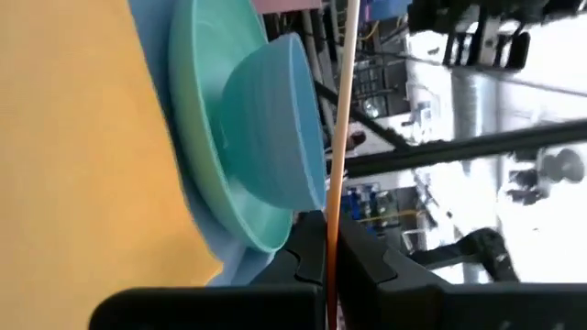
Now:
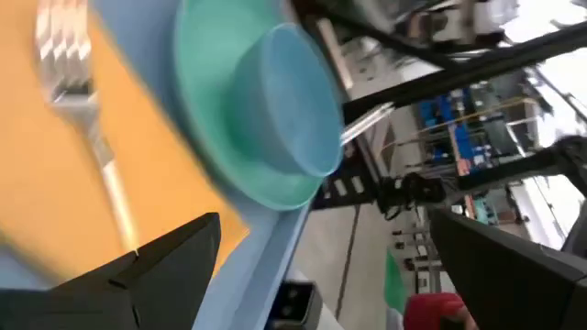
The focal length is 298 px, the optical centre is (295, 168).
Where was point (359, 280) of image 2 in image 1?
out of view
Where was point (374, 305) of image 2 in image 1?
out of view
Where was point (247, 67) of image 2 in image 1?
[263, 68]
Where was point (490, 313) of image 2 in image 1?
on the gripper
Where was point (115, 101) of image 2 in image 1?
[116, 28]
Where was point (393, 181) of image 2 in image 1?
hidden
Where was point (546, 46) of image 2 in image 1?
[474, 149]
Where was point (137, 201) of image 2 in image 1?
[106, 164]
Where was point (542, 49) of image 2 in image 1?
[471, 151]
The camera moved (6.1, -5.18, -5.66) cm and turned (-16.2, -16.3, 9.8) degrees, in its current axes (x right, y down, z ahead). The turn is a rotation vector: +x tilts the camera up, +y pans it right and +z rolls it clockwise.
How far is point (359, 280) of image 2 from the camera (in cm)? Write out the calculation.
Match in image 1: out of view, so can't triangulate
Depth ≈ 289.4 cm
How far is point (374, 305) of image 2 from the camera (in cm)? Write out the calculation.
Match in image 1: out of view, so can't triangulate
Depth ≈ 311.8 cm
